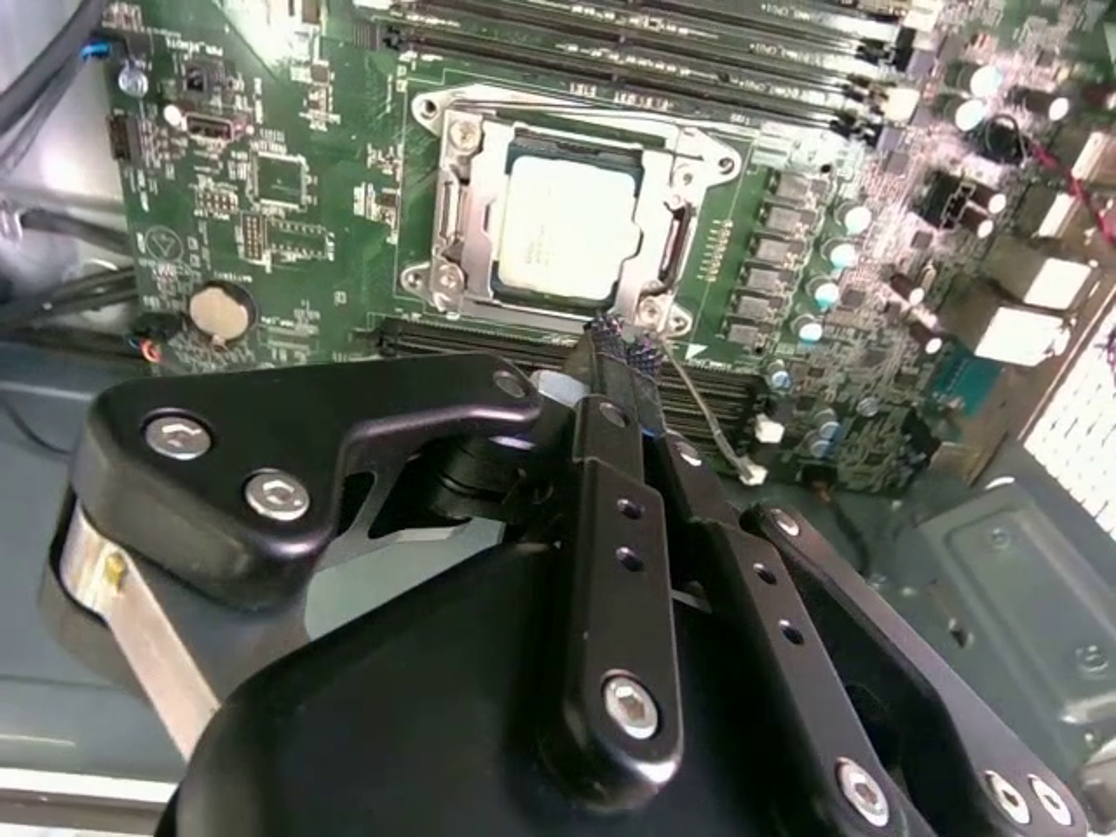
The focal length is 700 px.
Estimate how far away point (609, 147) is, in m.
0.210
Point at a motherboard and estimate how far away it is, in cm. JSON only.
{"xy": [834, 199], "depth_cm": 22.3}
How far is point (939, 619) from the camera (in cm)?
21.7
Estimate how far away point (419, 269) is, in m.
0.236
